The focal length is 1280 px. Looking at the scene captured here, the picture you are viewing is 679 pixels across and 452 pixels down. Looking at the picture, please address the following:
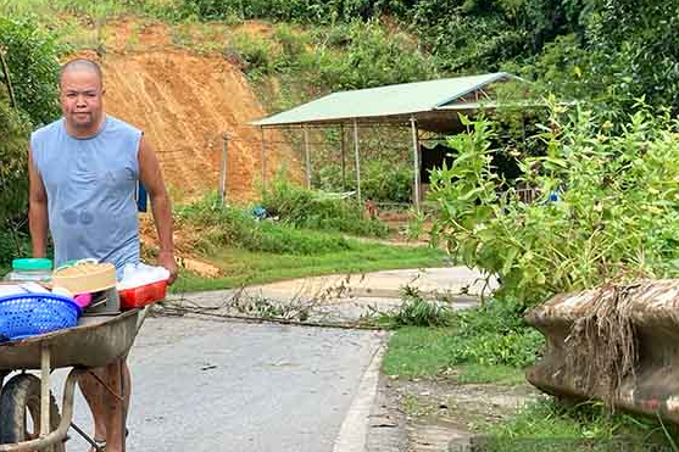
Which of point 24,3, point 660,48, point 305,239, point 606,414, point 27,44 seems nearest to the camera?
point 606,414

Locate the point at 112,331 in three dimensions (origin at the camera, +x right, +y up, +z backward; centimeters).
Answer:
(-106, -50, -595)

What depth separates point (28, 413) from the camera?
6074 millimetres

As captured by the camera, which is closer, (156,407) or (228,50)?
(156,407)

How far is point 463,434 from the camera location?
325 inches

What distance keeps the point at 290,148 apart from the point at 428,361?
37.7 meters

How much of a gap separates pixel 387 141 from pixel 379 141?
302 millimetres

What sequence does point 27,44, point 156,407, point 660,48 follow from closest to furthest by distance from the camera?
point 156,407 < point 660,48 < point 27,44

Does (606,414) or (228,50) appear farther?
(228,50)

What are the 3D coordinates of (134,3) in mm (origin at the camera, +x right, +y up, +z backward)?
(-8776, 9569, -54515)

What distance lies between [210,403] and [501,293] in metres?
2.31

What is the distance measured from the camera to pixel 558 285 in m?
8.36

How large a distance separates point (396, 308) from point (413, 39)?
40.0 meters

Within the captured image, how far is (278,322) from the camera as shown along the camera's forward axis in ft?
56.7

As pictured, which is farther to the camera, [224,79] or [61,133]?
[224,79]

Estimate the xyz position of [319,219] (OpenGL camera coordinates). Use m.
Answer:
(-0.54, 0.17, -35.47)

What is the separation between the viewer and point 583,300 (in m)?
6.90

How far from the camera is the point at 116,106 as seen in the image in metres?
46.5

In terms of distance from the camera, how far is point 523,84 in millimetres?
21070

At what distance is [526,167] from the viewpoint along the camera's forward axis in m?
8.95

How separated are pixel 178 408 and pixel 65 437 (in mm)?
3489

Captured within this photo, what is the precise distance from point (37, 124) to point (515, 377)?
40.4ft

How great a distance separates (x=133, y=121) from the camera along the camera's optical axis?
4617 centimetres
